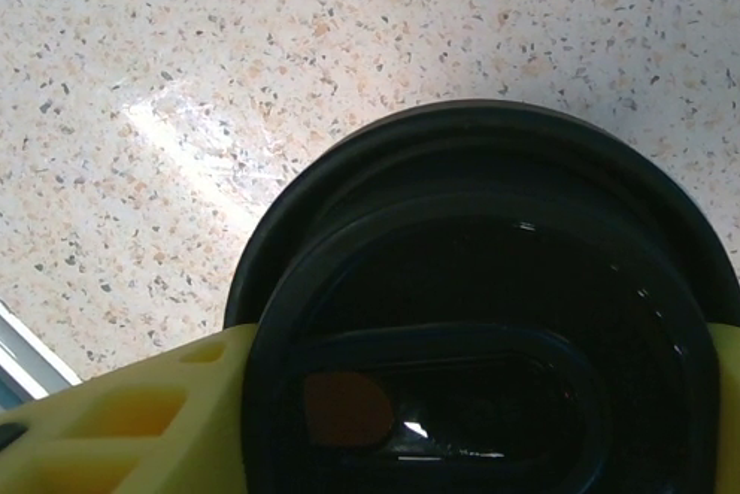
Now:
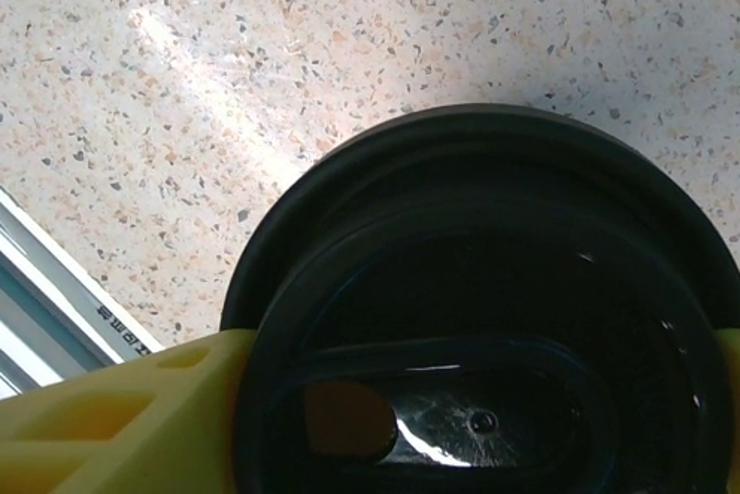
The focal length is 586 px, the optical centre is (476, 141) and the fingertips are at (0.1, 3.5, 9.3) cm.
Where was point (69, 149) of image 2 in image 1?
[61, 255]
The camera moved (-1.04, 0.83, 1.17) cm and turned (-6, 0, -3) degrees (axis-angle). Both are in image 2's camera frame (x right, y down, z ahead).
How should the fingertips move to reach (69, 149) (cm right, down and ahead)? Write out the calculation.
Same point in image 1: (61, 255)
Lens distortion: small
Corrected for the turn = (61, 255) rotated by (6, 0, 3) degrees = (63, 171)
Shift in y = 171 - 149 = 22 px
Pixels from centre = 171 - 141 = 30 px
Depth = (focal length × move down - pixels from centre × move ahead) / shift = (586 × 0.83 - 30 × 1.17) / 22 = (486.38 - 35.1) / 22 = 451.28 / 22 = 20.5 cm
Right of the camera ≈ -14.4 cm
Down from the camera ≈ 0.3 cm
From the fingertips = (right, down, depth) - fingertips = (-14.4, 0.3, 20.5) - (0.1, 3.5, 9.3) = (-14.5, -3.2, 11.2) cm
Between the fingers? no
